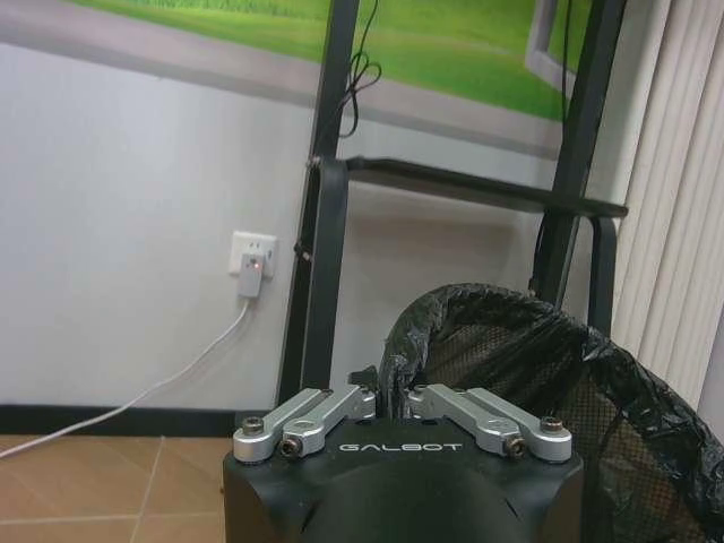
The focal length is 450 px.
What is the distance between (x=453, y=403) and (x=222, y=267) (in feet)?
2.58

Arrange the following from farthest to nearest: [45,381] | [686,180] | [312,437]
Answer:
1. [686,180]
2. [45,381]
3. [312,437]

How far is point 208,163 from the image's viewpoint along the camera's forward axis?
0.84 m

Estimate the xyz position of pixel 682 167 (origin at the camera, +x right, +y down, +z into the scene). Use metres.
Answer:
(0.684, -0.233, 0.942)

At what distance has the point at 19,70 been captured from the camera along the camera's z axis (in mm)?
735

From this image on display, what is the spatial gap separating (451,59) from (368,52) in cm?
18.0

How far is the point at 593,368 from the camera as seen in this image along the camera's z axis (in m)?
0.28

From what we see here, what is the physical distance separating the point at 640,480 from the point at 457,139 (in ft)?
2.67

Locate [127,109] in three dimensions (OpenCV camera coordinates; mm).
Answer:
(-422, -299, 785)

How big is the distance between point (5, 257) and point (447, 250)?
0.85m

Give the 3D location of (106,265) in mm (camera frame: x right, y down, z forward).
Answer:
(-480, -21, 824)

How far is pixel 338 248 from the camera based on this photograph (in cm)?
64.3

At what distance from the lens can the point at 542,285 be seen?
36.89 inches

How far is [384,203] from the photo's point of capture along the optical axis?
936 millimetres

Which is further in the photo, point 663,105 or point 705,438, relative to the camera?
point 663,105

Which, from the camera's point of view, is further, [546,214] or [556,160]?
[556,160]

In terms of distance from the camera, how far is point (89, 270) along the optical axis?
2.684 ft

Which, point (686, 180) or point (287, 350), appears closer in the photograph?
point (287, 350)

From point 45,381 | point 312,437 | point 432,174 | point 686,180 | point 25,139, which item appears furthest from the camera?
point 686,180

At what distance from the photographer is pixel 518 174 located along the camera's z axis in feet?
3.31

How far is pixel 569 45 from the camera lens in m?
0.98

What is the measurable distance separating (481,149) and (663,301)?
532 mm

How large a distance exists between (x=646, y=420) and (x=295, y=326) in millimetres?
603
